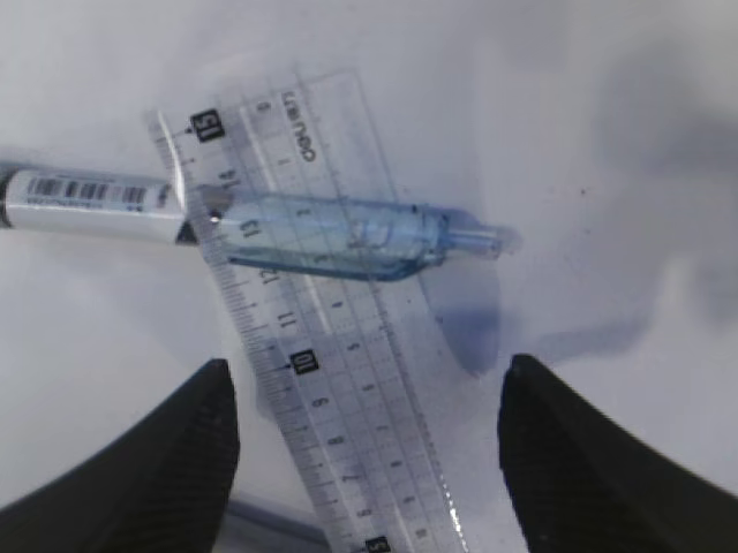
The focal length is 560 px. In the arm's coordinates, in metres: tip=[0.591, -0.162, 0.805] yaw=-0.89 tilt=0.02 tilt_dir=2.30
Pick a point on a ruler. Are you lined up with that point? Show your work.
Ruler: pixel (318, 336)
Where the gripper would land: (365, 370)
Gap right in the picture ≈ -0.010 m
Gap up in the picture ≈ 0.008 m
Picture right, in the arm's axes = (cos(yaw), sin(yaw)) = (cos(-0.89), sin(-0.89)) = (0.629, -0.777)
Picture up, in the arm's axes = (-sin(yaw), cos(yaw)) = (0.777, 0.629)
Move = gap right × picture right + gap up × picture up = -0.010 × (0.629, -0.777) + 0.008 × (0.777, 0.629) = (0.000, 0.013) m
Target = tip + move = (0.591, -0.162) + (0.000, 0.013) = (0.591, -0.149) m
Distance to move = √(0.000² + 0.013²) = 0.013 m
Lined up (within 0.02 m)? 0.013 < 0.02, so yes
